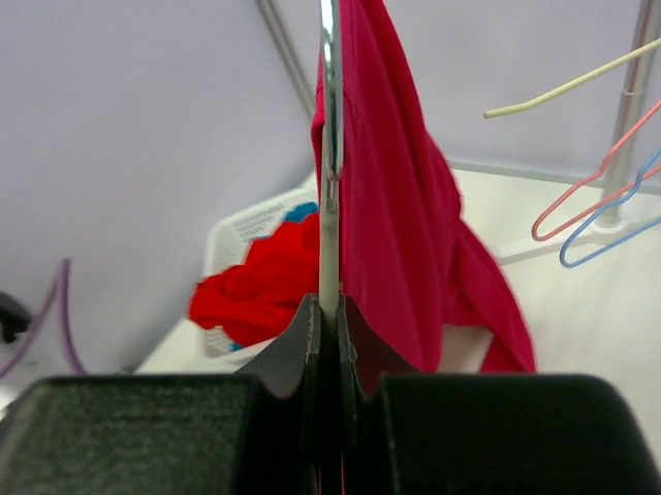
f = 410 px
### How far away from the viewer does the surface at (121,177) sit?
28.7 inches

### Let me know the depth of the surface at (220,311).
24.0 inches

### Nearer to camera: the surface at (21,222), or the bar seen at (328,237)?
the bar seen at (328,237)

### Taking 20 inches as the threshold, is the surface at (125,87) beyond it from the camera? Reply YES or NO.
YES

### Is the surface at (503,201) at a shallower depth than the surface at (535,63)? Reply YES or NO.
NO

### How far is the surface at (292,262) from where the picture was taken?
23.7 inches

